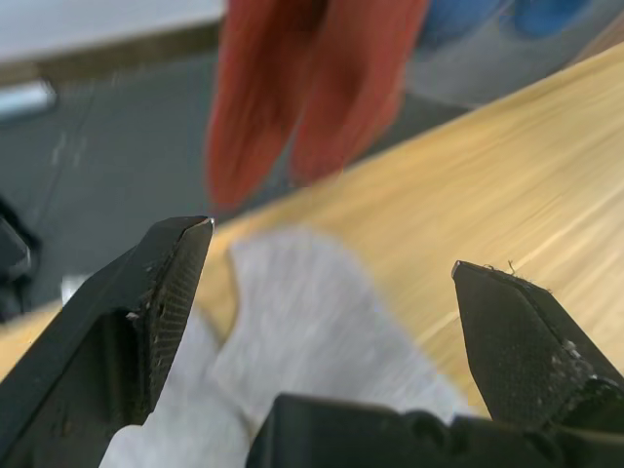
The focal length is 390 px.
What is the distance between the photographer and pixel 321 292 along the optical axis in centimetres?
21.3

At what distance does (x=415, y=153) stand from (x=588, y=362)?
0.217 meters

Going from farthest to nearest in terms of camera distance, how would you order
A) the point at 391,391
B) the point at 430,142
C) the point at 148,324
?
the point at 430,142 > the point at 391,391 > the point at 148,324

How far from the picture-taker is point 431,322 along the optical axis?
211 millimetres

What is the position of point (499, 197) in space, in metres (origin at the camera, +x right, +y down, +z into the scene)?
(0.125, -0.025, 0.255)

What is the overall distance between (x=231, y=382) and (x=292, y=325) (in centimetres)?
4.1

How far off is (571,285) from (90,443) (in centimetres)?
25.7

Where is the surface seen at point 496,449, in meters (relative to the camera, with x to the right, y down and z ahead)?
(0.026, 0.030, 0.053)

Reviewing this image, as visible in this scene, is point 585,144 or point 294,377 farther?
point 585,144

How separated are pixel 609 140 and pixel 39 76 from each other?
3.575 ft

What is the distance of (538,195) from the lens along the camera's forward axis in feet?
0.846

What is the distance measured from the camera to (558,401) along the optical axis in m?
0.066

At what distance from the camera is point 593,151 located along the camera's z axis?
0.277 metres

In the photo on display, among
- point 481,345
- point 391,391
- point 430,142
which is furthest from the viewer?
point 430,142

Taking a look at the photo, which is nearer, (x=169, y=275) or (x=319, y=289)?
(x=169, y=275)

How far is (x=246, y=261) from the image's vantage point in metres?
0.219

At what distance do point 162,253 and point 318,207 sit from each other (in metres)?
0.172

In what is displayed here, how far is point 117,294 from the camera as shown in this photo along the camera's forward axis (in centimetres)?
6.4

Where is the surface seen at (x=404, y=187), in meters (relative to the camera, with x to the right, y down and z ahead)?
(0.061, -0.031, 0.253)

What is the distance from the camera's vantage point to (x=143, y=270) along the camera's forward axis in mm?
70

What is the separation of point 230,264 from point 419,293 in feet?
0.357

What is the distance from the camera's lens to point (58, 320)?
0.197 feet
